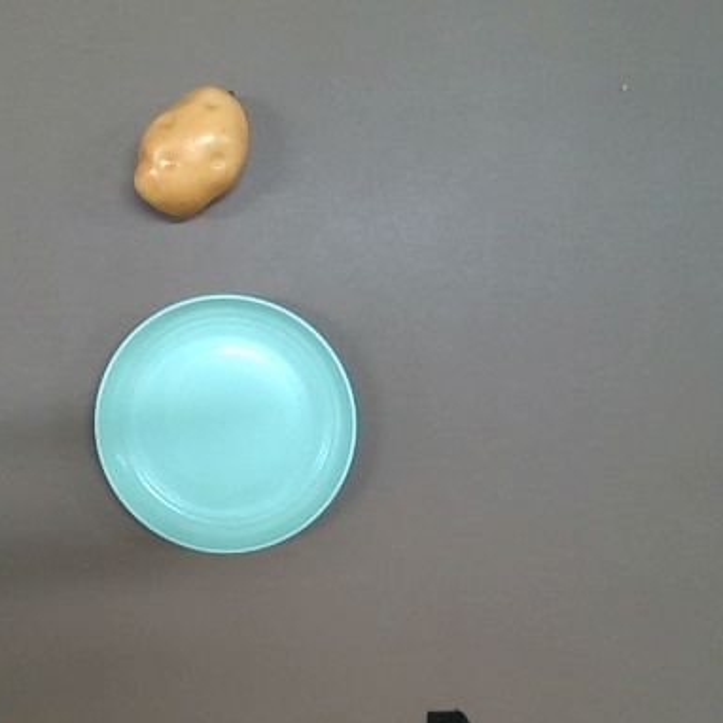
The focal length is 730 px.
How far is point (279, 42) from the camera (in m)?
0.528
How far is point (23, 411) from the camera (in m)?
0.577
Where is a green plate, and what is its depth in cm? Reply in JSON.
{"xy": [224, 405], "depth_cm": 56.8}
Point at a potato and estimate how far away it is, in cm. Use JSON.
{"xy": [193, 146], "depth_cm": 49.3}
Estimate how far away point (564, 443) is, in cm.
58.5
